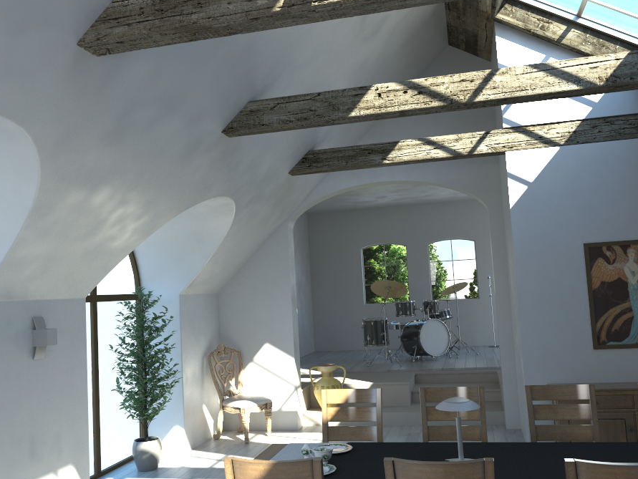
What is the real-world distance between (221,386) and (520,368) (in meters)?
3.84

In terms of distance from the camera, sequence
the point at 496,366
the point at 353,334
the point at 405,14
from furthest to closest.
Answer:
the point at 353,334 > the point at 496,366 > the point at 405,14

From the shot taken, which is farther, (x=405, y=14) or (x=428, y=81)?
(x=405, y=14)

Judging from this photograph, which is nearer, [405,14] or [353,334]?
[405,14]

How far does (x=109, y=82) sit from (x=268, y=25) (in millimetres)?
1114

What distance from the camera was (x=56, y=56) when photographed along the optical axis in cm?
325

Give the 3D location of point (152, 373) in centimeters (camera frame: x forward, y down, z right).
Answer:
(682, 144, -178)

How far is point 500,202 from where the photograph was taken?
7.79 metres

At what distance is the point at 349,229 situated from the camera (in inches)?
530

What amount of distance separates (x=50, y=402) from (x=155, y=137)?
7.54ft

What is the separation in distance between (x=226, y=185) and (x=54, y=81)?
9.13ft

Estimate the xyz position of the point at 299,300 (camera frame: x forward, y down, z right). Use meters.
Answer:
(12.58, 1.21, -0.38)

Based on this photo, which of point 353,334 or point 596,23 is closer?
point 596,23

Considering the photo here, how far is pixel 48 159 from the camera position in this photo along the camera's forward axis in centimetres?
381

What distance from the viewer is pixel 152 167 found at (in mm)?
4800

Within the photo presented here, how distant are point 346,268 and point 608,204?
753 cm

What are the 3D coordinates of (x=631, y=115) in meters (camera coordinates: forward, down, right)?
(6.34, -1.24, 3.12)

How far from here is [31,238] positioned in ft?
14.1

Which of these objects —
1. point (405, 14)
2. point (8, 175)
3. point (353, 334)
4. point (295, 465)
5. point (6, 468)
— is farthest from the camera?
point (353, 334)

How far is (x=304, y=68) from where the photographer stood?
216 inches

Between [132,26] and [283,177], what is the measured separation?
13.1 ft

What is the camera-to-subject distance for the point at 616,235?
628cm

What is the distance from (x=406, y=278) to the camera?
43.4 ft
